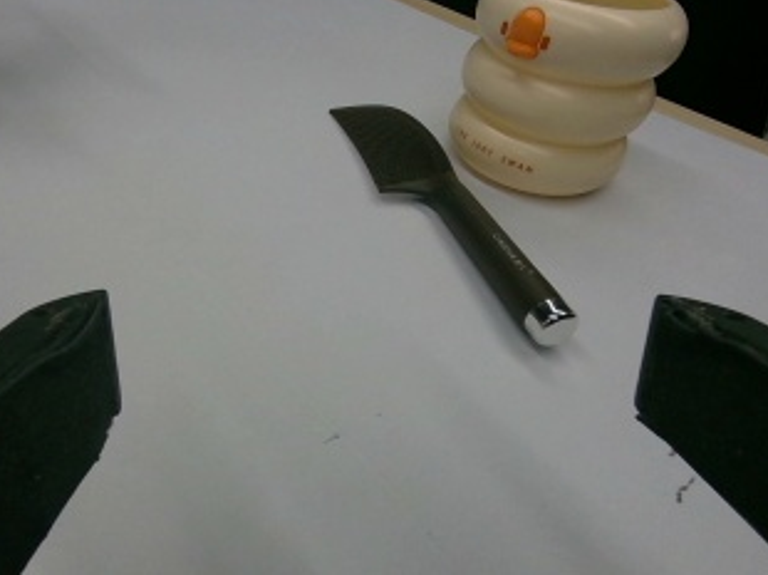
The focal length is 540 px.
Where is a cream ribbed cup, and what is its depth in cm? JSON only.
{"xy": [563, 80], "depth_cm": 25.9}
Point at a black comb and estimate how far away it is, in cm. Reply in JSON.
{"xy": [452, 204], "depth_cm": 26.7}
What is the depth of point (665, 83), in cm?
155.2
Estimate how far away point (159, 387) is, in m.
0.190
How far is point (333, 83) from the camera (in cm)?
39.4
